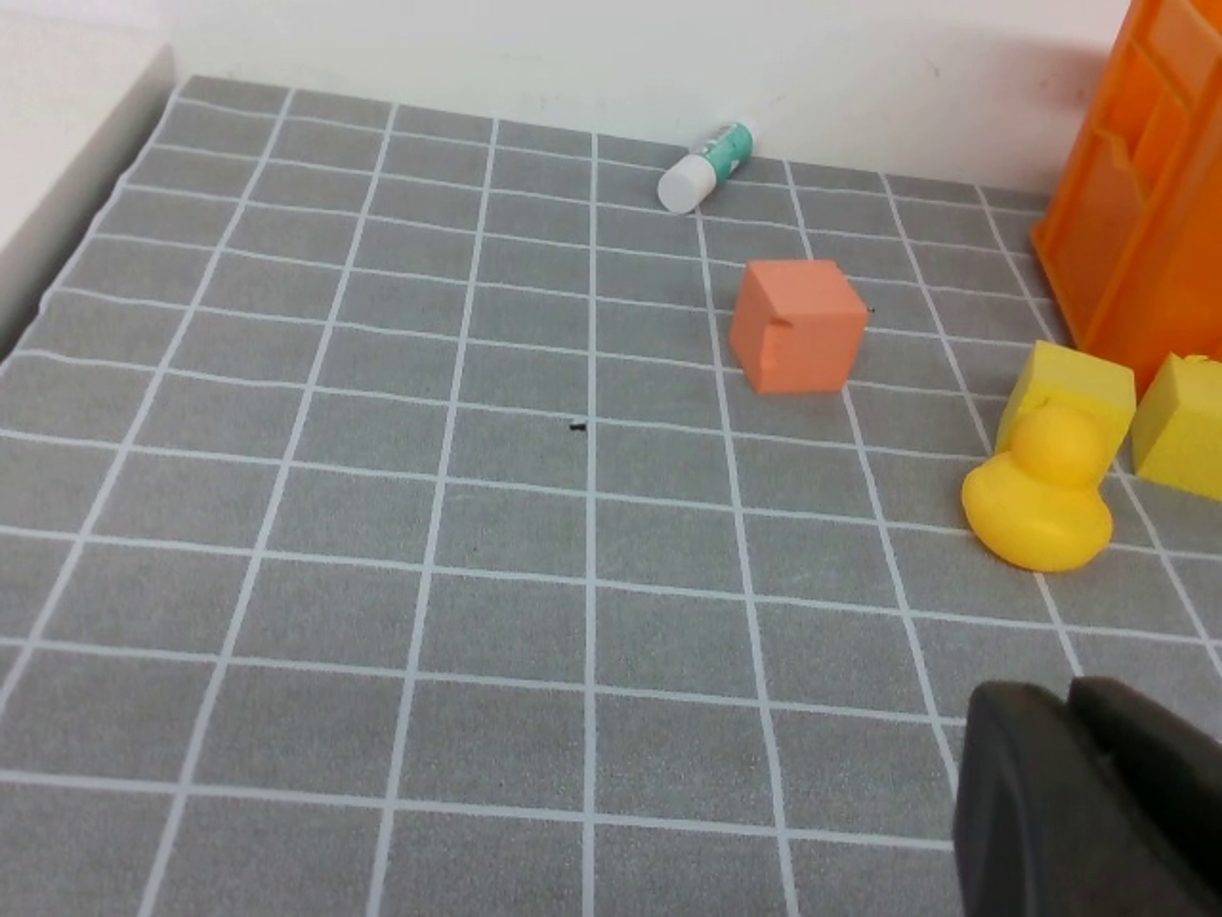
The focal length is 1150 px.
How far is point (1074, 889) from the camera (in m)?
0.07
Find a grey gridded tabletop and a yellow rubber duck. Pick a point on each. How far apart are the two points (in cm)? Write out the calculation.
Grey gridded tabletop: at (382, 572), depth ~ 35.0 cm
Yellow rubber duck: at (1043, 499), depth ~ 38.0 cm
Gap across the image ~ 21.2 cm
Depth gap = 38.0 - 35.0 = 3.0 cm
Straight-line distance = sqrt(gap across the image**2 + depth gap**2) = sqrt(21.2**2 + 3.0**2) = 21.4 cm
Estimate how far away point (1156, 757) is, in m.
0.09
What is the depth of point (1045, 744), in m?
0.09
